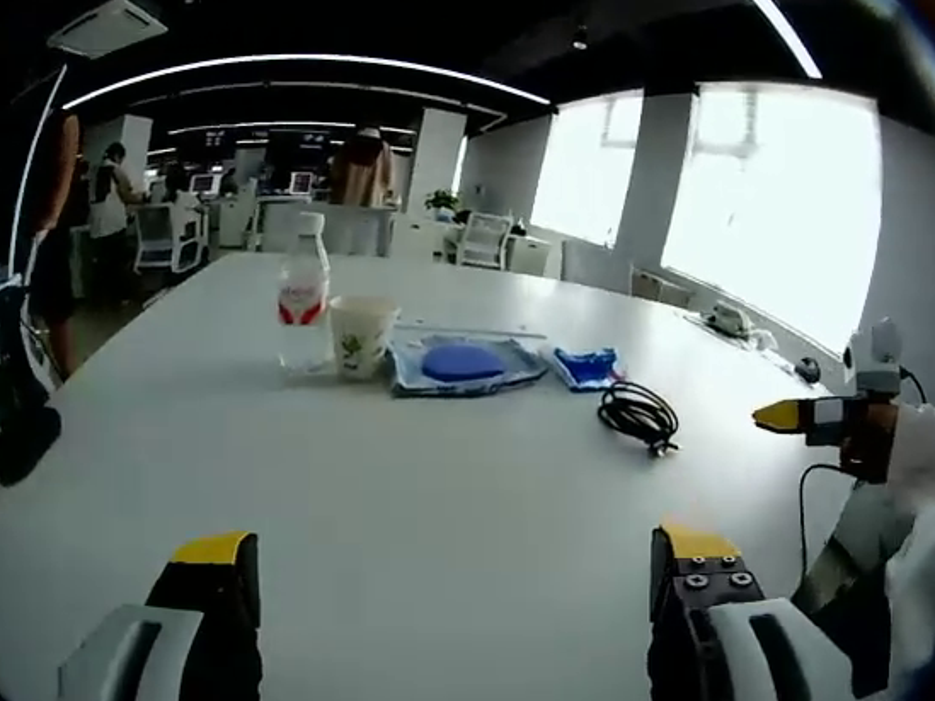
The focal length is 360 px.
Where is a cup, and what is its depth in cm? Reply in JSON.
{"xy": [363, 320], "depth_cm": 35.6}
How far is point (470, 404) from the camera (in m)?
0.389
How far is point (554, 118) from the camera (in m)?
3.787
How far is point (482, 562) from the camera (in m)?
0.213
